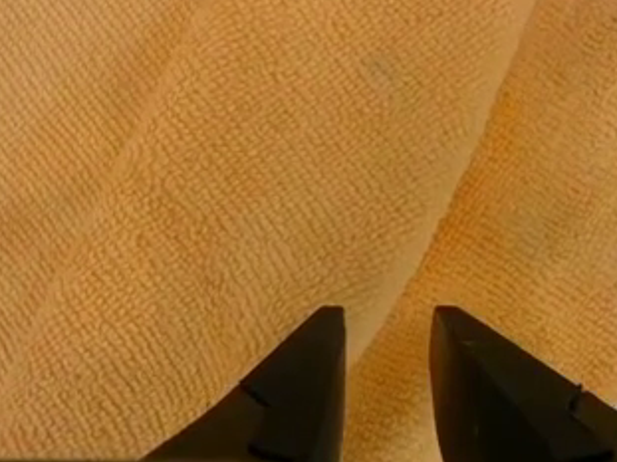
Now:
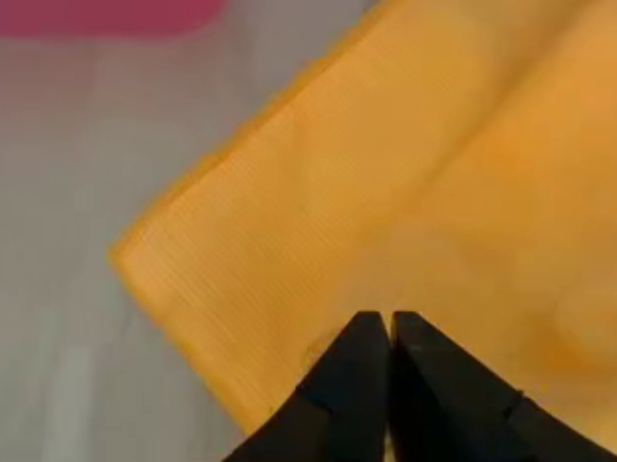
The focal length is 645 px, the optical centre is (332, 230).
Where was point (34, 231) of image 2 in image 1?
out of view
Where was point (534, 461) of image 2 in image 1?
on the gripper
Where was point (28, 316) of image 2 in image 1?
out of view
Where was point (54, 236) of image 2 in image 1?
out of view
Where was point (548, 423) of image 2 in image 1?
on the gripper
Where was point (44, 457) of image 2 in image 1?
out of view
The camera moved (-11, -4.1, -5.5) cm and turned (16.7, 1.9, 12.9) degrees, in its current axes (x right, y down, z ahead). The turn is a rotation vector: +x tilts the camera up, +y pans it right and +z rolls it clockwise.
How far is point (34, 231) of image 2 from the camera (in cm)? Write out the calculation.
Match in image 1: out of view, so can't triangulate
Depth ≈ 20.6 cm
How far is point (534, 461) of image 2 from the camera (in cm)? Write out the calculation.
Match in image 1: it moves with the camera, so can't triangulate
Depth ≈ 5.8 cm
